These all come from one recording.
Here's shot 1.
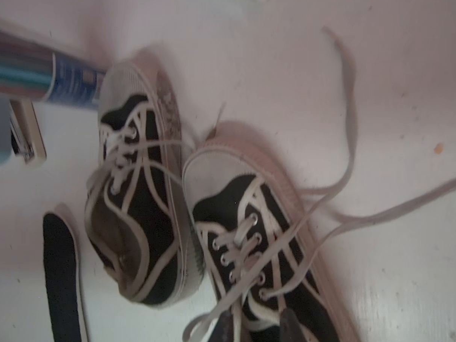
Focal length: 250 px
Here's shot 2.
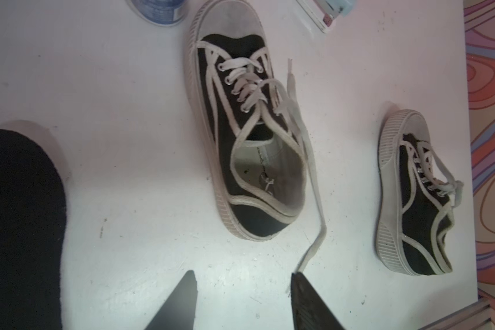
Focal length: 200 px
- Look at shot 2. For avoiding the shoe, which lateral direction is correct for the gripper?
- left
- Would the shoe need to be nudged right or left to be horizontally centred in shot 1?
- right
